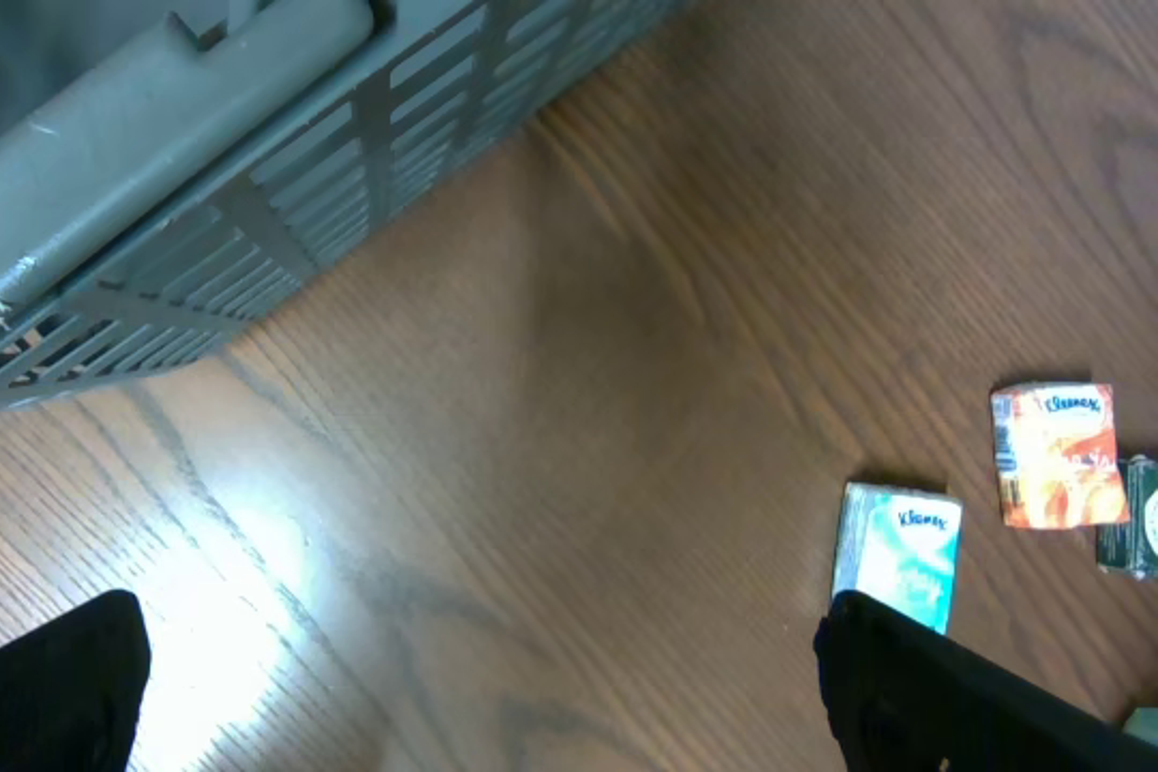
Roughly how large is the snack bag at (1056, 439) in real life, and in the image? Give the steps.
Physical span ≈ 7.4 cm
Opposite edges: (1051, 384), (1065, 527)
Span in the image = √((1065 − 1051)² + (527 − 384)²) = 144 px
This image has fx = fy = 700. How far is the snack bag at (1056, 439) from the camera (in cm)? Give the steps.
Depth = focal length × physical span / span in the image = 700 × 7.4 / 144 = 36.0 cm
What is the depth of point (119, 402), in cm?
33.9
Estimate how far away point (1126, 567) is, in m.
0.37
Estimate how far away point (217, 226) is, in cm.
15.8
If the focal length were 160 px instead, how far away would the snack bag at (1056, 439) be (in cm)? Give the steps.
Depth = focal length × physical span / span in the image = 160 × 7.4 / 144 = 8.2 cm
